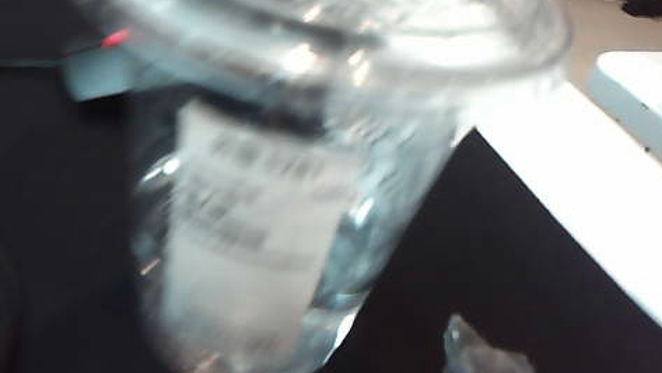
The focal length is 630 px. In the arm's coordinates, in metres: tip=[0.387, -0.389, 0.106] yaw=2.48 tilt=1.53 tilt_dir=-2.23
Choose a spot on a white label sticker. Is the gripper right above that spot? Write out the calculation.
White label sticker: at (247, 204)
Going straight down, the gripper lands: below the picture
Error right in the picture: about 0.006 m
Error up in the picture: about 0.029 m
Picture right, in the arm's axes = (cos(yaw), sin(yaw)) = (cos(2.48), sin(2.48)) = (-0.789, 0.614)
Picture up, in the arm's axes = (-sin(yaw), cos(yaw)) = (-0.614, -0.789)
Move = error right * picture right + error up * picture up = 0.006 * (-0.789, 0.614) + 0.029 * (-0.614, -0.789) = (-0.023, -0.019) m
New position = tip + move = (0.387, -0.389) + (-0.023, -0.019) = (0.364, -0.408) m
Distance to move = sqrt((-0.023)^2 + (-0.019)^2) = 0.030 m
Lined up (within 0.02 m)? 0.030 >= 0.02, so no
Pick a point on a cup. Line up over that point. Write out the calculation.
Cup: at (289, 133)
Going straight down, the gripper lands: below the picture
Error right in the picture: about 0.012 m
Error up in the picture: about 0.025 m
Picture right, in the arm's axes = (cos(yaw), sin(yaw)) = (cos(2.48), sin(2.48)) = (-0.789, 0.614)
Picture up, in the arm's axes = (-sin(yaw), cos(yaw)) = (-0.614, -0.789)
Move = error right * picture right + error up * picture up = 0.012 * (-0.789, 0.614) + 0.025 * (-0.614, -0.789) = (-0.025, -0.012) m
New position = tip + move = (0.387, -0.389) + (-0.025, -0.012) = (0.362, -0.401) m
Distance to move = sqrt((-0.025)^2 + (-0.012)^2) = 0.028 m
Lined up before the move (within 0.02 m)? 0.028 >= 0.02, so no
